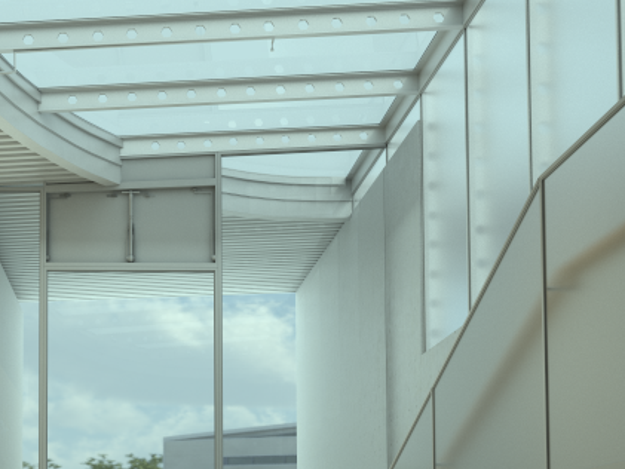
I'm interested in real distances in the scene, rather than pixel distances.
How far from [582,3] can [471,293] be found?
3064mm

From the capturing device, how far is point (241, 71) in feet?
42.9

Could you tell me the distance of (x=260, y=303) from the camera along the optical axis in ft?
47.7

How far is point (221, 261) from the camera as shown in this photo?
14593 mm

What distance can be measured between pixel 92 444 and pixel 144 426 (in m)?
0.62

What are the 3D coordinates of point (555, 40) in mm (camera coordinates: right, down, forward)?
(1652, -1280, 9452)

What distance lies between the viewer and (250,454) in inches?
554

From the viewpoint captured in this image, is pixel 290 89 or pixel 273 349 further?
pixel 273 349

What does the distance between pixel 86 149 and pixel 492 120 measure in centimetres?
497

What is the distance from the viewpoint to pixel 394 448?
14.0m

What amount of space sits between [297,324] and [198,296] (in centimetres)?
118

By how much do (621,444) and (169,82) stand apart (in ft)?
32.9

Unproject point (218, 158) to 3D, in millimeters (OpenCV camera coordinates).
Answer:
(-1087, -844, 14875)

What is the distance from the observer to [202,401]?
14.2 metres

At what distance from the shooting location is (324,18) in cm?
1177

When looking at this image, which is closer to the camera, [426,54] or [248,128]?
[426,54]

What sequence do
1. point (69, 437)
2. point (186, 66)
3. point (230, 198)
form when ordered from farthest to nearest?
point (230, 198)
point (69, 437)
point (186, 66)

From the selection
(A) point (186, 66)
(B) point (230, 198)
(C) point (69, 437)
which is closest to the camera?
(A) point (186, 66)

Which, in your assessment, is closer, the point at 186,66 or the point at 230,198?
the point at 186,66

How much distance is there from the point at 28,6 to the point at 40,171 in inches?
133

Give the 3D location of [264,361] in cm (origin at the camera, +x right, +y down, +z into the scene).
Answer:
(-53, 143, 1438)

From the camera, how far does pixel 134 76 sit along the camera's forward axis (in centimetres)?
1289

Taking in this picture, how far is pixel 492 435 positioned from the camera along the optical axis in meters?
4.85
